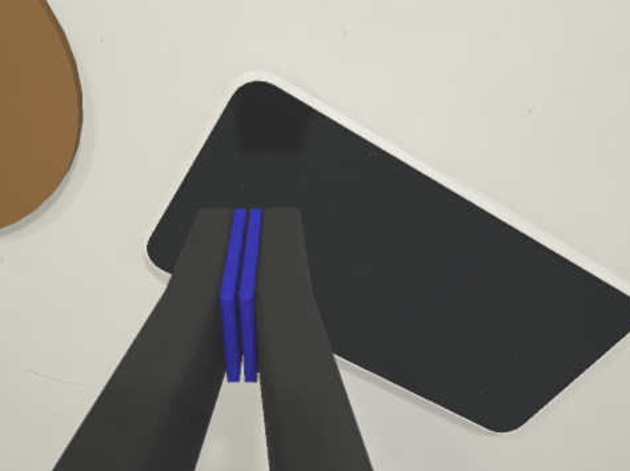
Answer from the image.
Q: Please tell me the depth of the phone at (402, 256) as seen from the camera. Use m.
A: around 0.171 m
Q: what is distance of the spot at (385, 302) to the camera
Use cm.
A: around 18.0 cm
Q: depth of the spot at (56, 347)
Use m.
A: around 0.198 m
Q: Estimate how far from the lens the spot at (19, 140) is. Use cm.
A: around 15.5 cm
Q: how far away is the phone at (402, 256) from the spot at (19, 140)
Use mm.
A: around 112 mm
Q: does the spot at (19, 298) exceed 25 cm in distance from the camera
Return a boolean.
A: false
